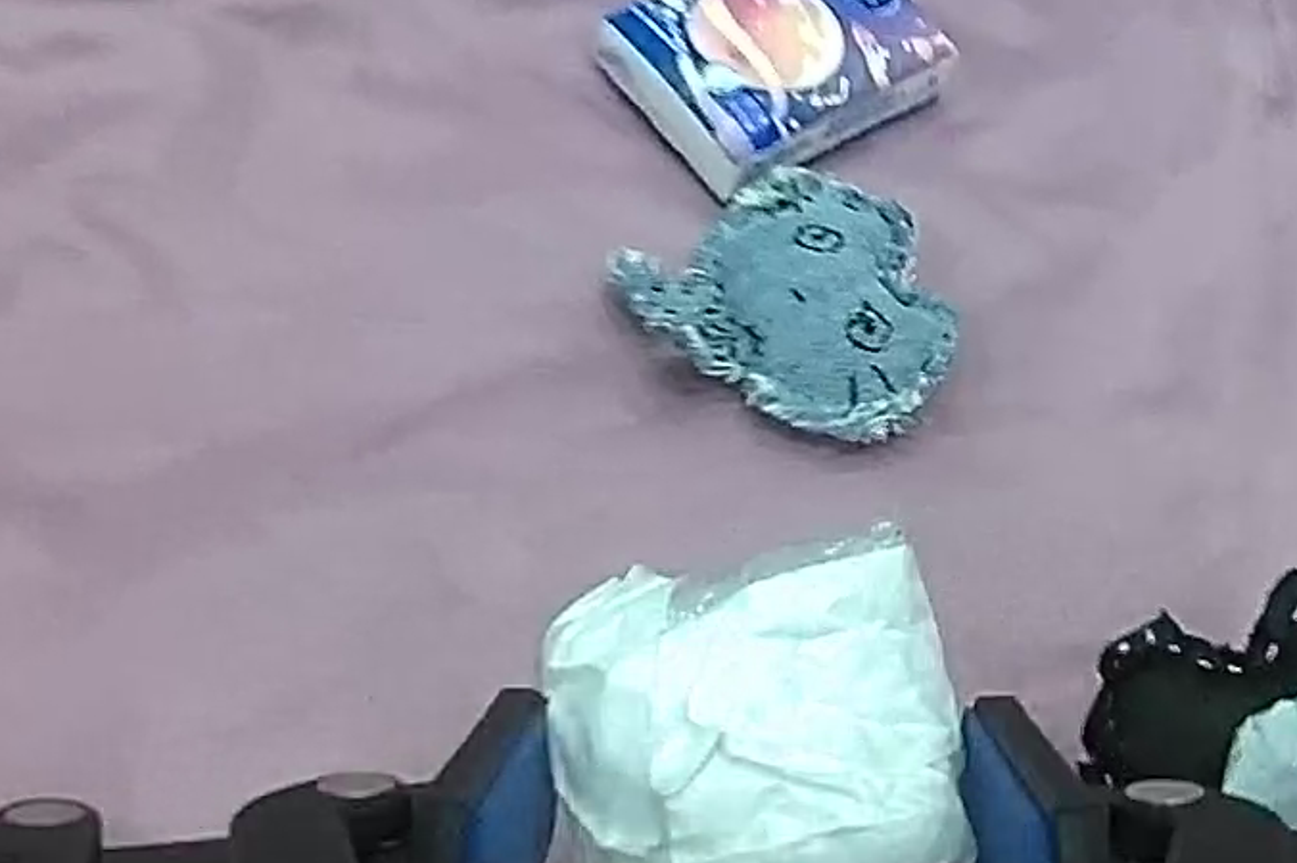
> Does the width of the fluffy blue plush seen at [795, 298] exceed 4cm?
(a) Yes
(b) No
(a)
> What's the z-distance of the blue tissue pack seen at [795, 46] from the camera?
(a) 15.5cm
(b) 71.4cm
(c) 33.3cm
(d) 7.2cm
(c)
